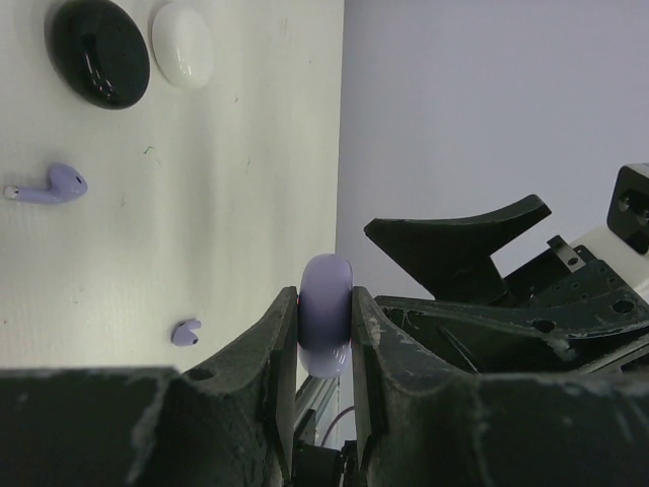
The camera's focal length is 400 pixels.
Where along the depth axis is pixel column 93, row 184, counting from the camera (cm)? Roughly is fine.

roughly 20 cm

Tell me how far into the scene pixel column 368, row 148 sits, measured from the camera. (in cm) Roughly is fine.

roughly 76 cm

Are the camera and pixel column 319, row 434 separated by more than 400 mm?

yes

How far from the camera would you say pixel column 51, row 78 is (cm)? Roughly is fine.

roughly 17 cm

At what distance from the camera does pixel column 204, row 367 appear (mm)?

roughly 77 mm

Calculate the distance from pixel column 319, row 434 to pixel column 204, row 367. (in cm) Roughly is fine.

roughly 73 cm

